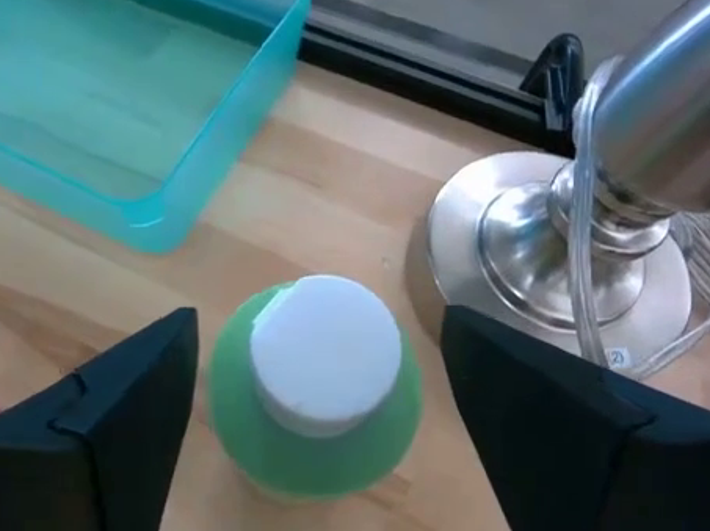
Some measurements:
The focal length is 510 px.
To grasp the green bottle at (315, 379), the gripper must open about 1.8 inches.
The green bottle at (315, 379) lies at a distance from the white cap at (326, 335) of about 0.3 inches.
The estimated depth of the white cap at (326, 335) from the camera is 3.6 inches.
